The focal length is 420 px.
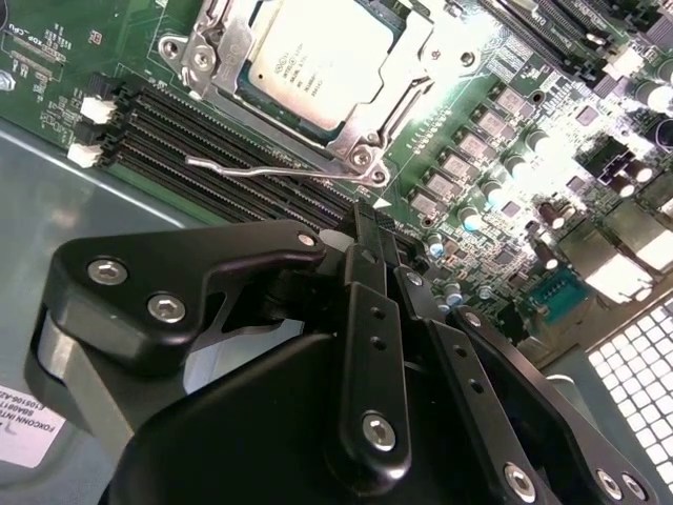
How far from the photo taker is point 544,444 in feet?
0.298

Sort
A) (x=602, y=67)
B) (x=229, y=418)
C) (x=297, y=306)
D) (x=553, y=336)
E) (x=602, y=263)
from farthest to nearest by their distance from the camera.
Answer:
(x=553, y=336) > (x=602, y=263) > (x=602, y=67) > (x=297, y=306) > (x=229, y=418)

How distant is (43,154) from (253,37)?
10.2 cm

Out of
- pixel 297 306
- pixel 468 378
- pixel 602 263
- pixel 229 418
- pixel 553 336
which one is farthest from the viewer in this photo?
pixel 553 336

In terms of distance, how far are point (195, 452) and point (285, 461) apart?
1.3cm

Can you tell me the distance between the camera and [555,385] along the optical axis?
0.603 feet

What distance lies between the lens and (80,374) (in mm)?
70

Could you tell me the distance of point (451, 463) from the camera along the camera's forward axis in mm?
73

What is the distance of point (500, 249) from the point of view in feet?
0.650

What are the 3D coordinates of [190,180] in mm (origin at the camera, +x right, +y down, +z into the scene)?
(-62, -30, 180)

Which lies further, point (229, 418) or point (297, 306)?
point (297, 306)

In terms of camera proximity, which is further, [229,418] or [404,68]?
[404,68]

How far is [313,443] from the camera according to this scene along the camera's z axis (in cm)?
6.6

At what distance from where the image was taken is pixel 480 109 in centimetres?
16.0

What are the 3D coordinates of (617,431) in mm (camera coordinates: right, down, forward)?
(108, 70, 158)

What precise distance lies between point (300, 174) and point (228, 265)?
0.094m

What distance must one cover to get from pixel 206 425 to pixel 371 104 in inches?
5.05

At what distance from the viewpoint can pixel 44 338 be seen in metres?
0.073

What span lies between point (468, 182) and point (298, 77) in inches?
3.29

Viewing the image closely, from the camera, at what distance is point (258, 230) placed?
0.352ft

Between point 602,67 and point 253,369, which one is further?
point 602,67

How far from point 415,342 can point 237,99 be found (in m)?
0.113

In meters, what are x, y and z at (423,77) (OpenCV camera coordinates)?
(0.032, -0.063, 0.152)
